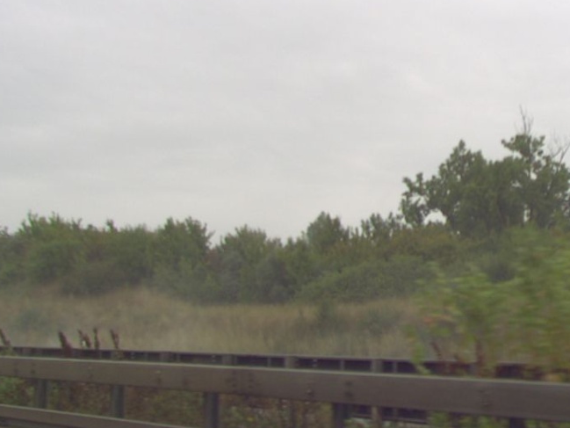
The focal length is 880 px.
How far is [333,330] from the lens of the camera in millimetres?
40665

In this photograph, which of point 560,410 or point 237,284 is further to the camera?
point 237,284

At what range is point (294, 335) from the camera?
139 ft

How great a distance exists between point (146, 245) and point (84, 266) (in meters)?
6.70

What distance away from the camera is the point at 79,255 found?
80.7 m

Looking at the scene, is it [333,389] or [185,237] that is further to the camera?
[185,237]

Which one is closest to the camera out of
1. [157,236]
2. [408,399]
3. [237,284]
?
[408,399]

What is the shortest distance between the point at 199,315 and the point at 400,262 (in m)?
13.1

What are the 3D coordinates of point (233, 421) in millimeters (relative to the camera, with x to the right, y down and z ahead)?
(-559, 2224, 9653)

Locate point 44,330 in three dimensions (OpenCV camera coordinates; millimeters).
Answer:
(-15793, 7643, 60236)

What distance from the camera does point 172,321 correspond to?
2274 inches

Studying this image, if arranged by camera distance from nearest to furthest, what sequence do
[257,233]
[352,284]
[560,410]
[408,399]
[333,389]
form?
[560,410] → [408,399] → [333,389] → [352,284] → [257,233]

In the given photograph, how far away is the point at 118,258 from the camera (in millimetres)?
72418

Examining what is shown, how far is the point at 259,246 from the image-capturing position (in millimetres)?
69145

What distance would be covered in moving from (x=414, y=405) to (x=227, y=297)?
62.0 m

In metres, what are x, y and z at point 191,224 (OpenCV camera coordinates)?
(-7.62, 0.92, 74.68)

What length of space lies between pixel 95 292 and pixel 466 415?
69173 mm

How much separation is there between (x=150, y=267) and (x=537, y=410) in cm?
6746

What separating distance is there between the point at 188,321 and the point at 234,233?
1381cm

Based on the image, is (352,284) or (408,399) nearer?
(408,399)

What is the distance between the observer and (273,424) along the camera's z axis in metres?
9.52

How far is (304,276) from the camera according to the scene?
6105 centimetres

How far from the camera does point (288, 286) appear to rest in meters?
60.6
